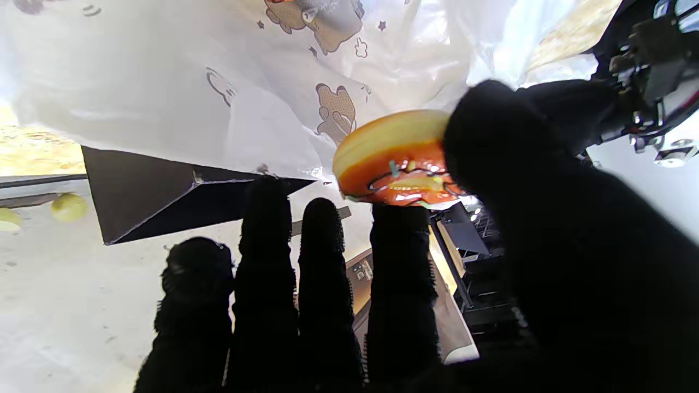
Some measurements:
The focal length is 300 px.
Prompt: Work out how far the spot at (82, 188) is from the camera's viewpoint. Report lengths in cm.
Response: 46.0 cm.

Prompt: Straight-line distance, the spot at (138, 160) to the spot at (146, 206)? Report lengths in cm.
Response: 3.2 cm.

Prompt: Distance, the spot at (78, 252) to the spot at (46, 240)? Report lengths in cm.
Response: 3.9 cm.

Prompt: Say which is nearer to the lens: the spot at (46, 240) or the spot at (132, 194).
Response: The spot at (132, 194).

